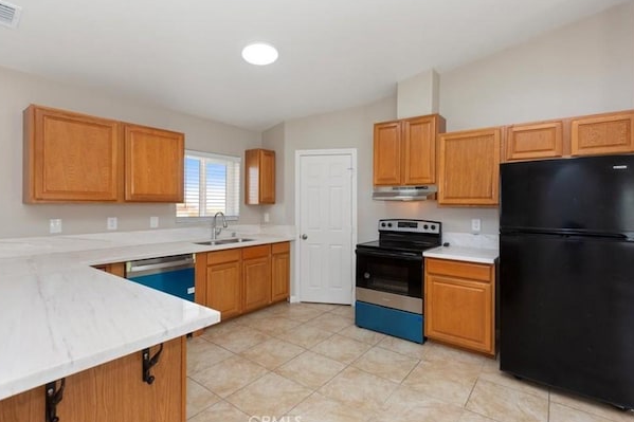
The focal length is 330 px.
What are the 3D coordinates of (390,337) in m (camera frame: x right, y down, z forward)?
(0.71, 1.23, 3.20)

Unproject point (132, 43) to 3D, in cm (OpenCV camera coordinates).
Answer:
(-139, -127, 251)

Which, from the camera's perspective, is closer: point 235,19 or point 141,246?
point 235,19

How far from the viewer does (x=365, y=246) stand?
11.2 ft

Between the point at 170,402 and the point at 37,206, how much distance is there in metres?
2.40

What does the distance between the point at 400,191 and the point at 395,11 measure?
1.61 metres

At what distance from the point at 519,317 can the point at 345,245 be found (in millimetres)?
2130

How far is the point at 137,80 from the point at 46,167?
3.46ft

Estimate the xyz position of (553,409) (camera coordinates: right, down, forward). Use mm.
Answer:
(1507, 1269, 2086)

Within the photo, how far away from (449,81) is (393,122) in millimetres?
746

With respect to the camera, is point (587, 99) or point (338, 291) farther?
point (338, 291)

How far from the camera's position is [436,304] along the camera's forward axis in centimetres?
295

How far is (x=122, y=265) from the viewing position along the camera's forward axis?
268 cm

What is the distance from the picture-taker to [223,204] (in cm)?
434

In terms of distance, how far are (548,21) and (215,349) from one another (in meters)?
4.03

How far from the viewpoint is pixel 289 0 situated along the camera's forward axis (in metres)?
2.23

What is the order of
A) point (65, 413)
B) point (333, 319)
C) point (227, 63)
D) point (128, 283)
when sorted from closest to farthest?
point (65, 413) < point (128, 283) < point (227, 63) < point (333, 319)

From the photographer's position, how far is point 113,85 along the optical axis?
3.03 meters

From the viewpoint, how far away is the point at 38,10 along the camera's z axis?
2094mm

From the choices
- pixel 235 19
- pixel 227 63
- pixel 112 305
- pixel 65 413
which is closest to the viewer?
pixel 65 413

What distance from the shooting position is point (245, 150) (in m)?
4.52

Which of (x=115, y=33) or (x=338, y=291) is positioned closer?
(x=115, y=33)

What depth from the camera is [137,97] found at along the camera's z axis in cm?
332
